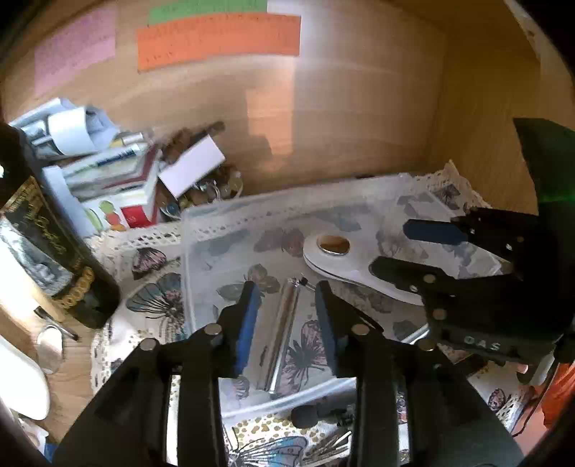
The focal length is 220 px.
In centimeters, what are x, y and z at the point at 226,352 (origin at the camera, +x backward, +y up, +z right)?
(-6.8, -4.3, -2.2)

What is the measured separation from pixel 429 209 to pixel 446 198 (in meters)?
0.073

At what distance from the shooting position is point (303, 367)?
148 millimetres

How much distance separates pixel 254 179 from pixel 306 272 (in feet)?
0.584

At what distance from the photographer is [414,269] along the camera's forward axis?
12.2 cm

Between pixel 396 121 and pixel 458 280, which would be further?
pixel 396 121

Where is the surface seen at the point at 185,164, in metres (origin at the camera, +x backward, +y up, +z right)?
(-0.207, 0.071, -0.108)

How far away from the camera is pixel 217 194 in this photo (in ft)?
0.762

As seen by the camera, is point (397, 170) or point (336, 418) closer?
point (336, 418)

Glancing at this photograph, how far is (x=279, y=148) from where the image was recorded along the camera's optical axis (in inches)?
12.20

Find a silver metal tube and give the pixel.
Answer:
(284, 332)

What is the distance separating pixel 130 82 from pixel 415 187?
46.6 centimetres

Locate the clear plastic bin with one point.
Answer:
(201, 219)

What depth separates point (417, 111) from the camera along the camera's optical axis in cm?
33.1

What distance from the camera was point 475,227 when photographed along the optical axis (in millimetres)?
127

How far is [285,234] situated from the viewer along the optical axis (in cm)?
25.5

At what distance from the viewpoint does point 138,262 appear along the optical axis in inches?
7.74

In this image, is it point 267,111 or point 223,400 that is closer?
point 223,400

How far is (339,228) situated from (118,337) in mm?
274
